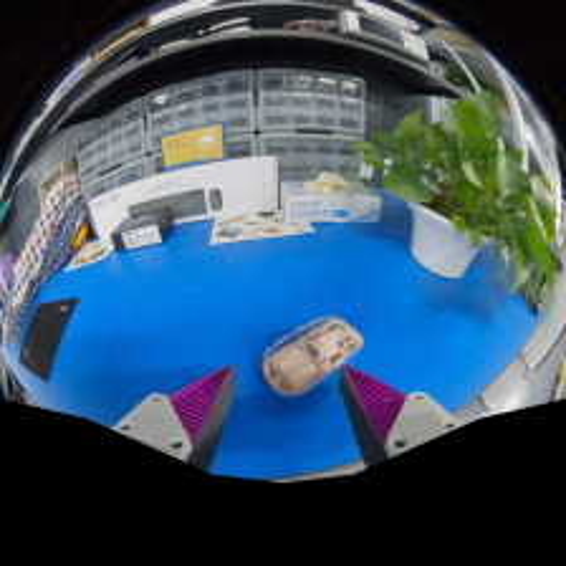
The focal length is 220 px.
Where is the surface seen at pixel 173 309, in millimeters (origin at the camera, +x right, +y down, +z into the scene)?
(-155, 38, 282)

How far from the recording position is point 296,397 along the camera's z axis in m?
0.189

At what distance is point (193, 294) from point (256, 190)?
302 mm

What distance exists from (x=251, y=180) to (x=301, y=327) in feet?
1.208

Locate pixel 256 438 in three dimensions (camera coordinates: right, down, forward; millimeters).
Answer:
(-24, 138, 158)

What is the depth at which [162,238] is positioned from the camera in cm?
43.2

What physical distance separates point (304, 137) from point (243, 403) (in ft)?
1.857

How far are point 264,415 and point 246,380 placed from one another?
0.042m

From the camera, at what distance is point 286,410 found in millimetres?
180

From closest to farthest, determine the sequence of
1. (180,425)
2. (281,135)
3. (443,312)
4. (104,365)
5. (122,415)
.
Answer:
1. (180,425)
2. (122,415)
3. (104,365)
4. (443,312)
5. (281,135)

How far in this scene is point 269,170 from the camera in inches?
18.08

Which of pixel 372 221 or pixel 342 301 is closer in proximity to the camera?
pixel 342 301

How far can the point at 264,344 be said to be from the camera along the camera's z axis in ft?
0.782

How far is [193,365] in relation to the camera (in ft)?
0.710

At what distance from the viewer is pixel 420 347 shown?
0.220 m

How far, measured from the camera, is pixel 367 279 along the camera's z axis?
321mm

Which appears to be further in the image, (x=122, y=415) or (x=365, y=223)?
(x=365, y=223)

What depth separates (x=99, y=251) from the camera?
441 mm

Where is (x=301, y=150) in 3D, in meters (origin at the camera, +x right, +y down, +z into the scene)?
(0.047, -0.338, 0.495)

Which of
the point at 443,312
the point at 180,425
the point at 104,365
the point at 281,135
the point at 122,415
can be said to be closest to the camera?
the point at 180,425

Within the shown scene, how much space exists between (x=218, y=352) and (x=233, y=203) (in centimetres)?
37.8

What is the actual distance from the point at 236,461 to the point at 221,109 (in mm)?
636

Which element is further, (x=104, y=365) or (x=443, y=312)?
(x=443, y=312)
